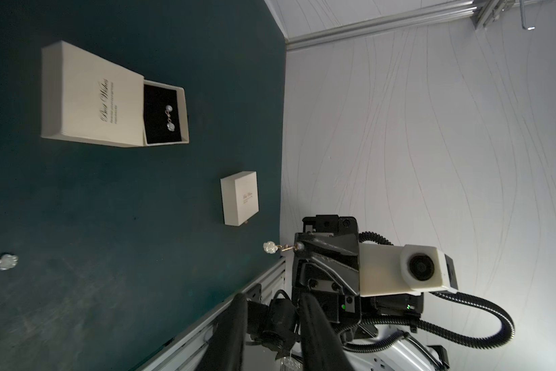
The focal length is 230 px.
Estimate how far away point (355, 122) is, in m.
0.732
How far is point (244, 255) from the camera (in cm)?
55.2
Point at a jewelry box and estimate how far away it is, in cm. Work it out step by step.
Position in the image: (90, 96)
Edge pixels: (109, 145), (119, 65)
Size in pixels = sqrt((119 - 109)^2 + (145 - 65)^2) = 81 px
Physical size ≈ 8.0 cm
Distance = focal length * physical size / size in pixels = 230 * 8.0 / 81 = 22.7 cm
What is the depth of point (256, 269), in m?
0.610
